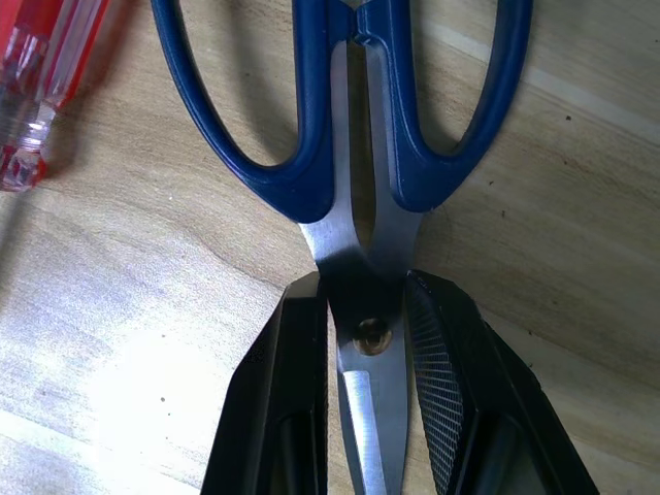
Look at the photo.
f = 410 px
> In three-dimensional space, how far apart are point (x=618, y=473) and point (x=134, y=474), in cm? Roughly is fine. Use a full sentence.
Point (x=618, y=473) and point (x=134, y=474) are 14 cm apart.
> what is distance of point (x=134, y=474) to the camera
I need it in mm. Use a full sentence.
The distance between the lens and point (x=134, y=474) is 120 mm.
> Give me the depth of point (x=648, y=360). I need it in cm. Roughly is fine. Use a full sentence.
In this image, the depth of point (x=648, y=360) is roughly 11 cm.
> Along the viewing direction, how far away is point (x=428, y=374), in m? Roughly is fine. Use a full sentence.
Point (x=428, y=374) sits 0.08 m from the camera.
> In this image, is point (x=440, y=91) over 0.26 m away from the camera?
nope
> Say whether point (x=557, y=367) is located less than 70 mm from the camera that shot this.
nope
